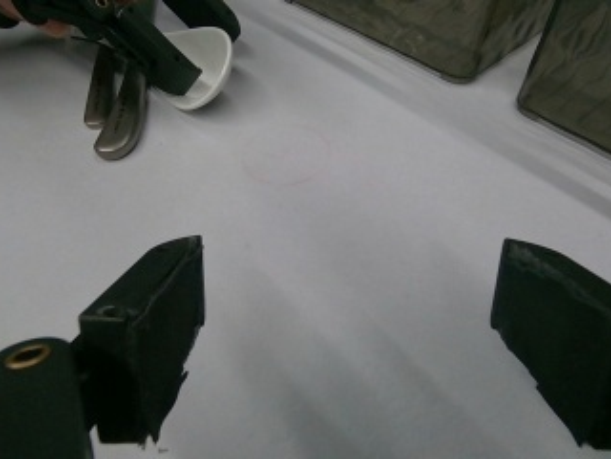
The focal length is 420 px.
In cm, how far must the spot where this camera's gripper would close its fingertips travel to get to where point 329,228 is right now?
4.7

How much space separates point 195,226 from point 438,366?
0.10m

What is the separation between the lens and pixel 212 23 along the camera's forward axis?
219 millimetres

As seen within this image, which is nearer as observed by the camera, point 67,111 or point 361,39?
point 67,111

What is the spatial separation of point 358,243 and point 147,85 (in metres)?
0.15

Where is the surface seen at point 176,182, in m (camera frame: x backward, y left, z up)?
(-0.178, 0.055, 0.020)

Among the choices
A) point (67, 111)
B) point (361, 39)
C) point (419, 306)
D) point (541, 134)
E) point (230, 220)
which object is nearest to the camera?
point (419, 306)

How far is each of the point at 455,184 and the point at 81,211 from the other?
0.15 metres

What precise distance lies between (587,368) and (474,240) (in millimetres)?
88

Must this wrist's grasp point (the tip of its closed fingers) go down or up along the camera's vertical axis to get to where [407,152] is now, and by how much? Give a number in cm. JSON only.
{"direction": "up", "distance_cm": 4.1}

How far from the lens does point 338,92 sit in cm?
21.0

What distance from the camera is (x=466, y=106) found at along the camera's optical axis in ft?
0.66

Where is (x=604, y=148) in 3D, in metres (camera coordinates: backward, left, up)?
(-0.174, -0.126, 0.034)

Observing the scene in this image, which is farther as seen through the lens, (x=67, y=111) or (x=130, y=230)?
(x=67, y=111)

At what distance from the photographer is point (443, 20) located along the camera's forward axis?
19.5 cm

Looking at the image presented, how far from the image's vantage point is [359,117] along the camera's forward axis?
0.649 ft

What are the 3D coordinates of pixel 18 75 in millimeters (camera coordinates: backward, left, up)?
(-240, 167, 90)

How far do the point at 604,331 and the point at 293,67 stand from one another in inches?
7.90

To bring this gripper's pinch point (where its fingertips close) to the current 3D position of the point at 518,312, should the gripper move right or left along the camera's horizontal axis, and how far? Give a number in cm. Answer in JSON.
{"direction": "right", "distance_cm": 3.5}

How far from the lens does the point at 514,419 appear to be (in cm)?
11.5

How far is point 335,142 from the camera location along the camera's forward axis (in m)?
0.19

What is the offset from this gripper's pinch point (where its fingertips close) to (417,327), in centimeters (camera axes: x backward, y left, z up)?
(-2.0, -2.7, -2.5)

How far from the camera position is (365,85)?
0.21m

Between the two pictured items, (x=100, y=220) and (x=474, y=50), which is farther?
(x=474, y=50)

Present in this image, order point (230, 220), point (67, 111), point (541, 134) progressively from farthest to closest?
point (67, 111) → point (541, 134) → point (230, 220)

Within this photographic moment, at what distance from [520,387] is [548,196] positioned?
8.1cm

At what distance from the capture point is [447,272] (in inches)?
5.70
